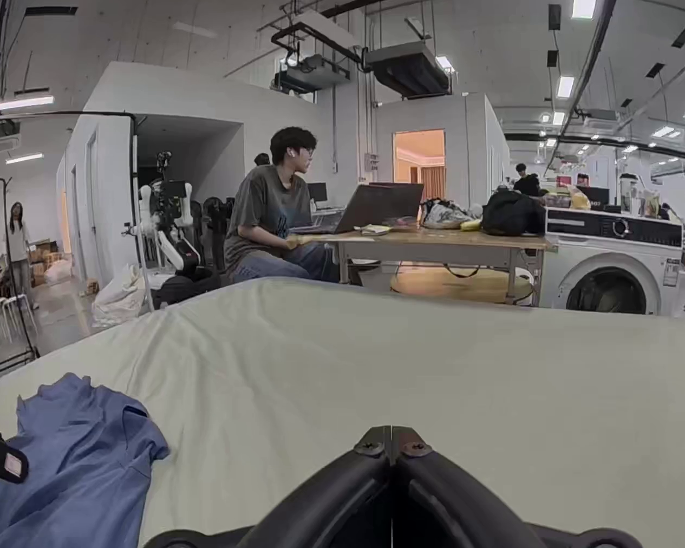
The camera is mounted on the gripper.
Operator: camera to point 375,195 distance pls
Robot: 1.22 m.
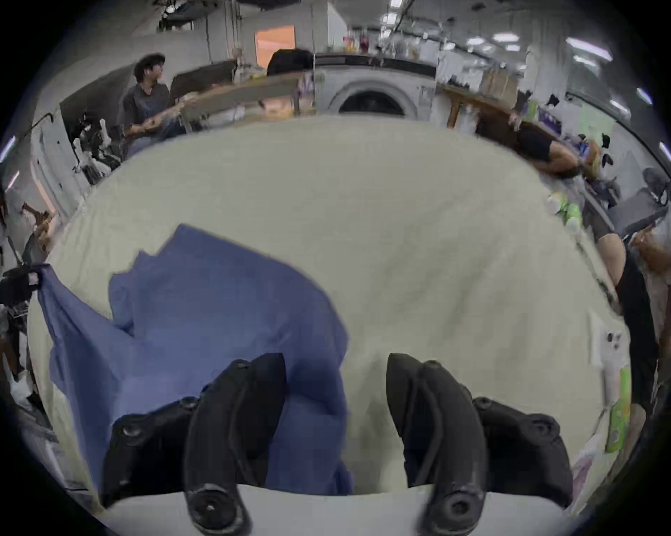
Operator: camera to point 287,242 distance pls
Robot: 0.19 m.
